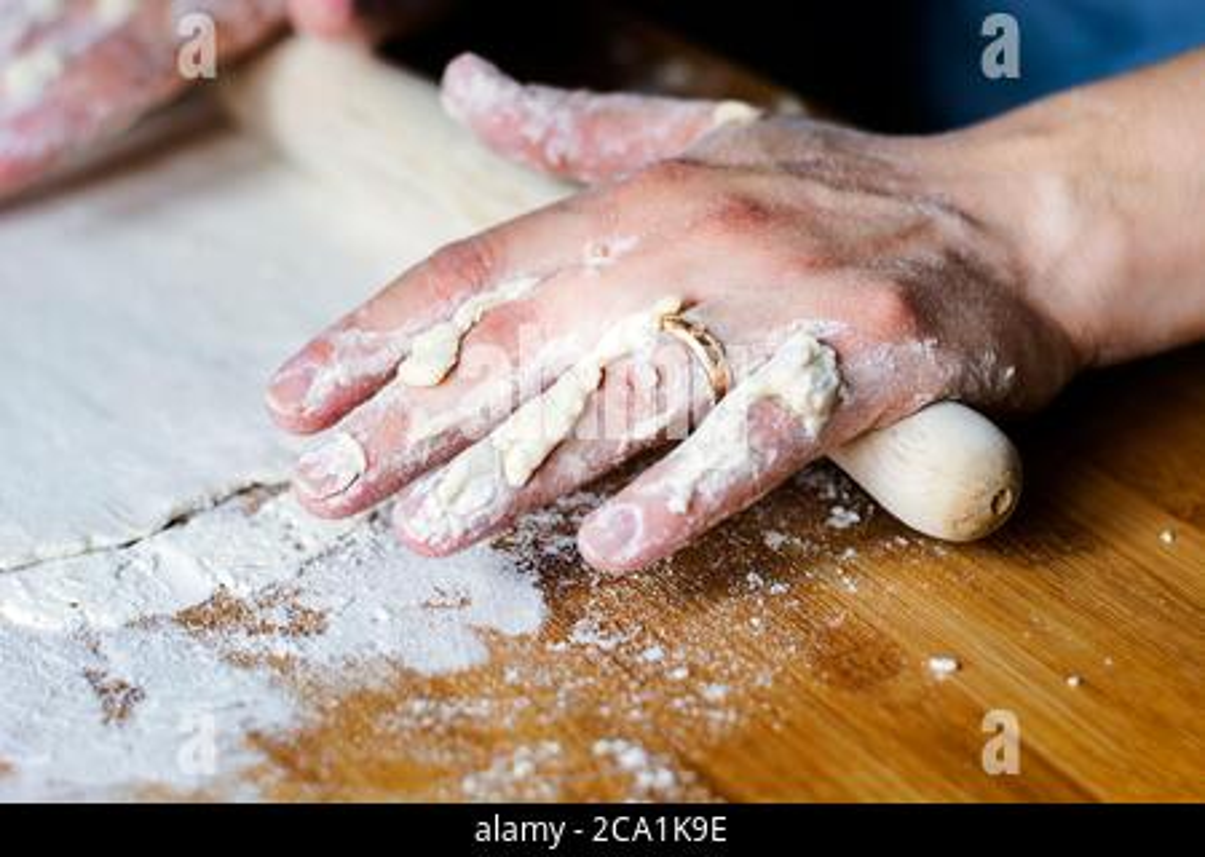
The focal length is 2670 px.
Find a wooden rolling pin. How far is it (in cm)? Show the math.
Location: (486, 188)
Opposite edges: (239, 70), (1010, 510)
Span in the image = √((1010 - 239)² + (510 - 70)²) = 888 px
Physical span ≈ 22.4 cm
Distance from the camera = focal length · physical span / span in the image = 2670 · 22.4 / 888 = 67.4 cm
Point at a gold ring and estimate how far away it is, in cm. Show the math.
Location: (702, 352)
Opposite edges: (673, 314), (729, 389)
Span in the image = √((729 - 673)² + (389 - 314)²) = 94 px
Physical span ≈ 1.9 cm
Distance from the camera = focal length · physical span / span in the image = 2670 · 1.9 / 94 = 54.0 cm
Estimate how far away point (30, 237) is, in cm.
68.6
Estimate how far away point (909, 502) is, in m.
0.54
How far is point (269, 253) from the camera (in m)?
0.68
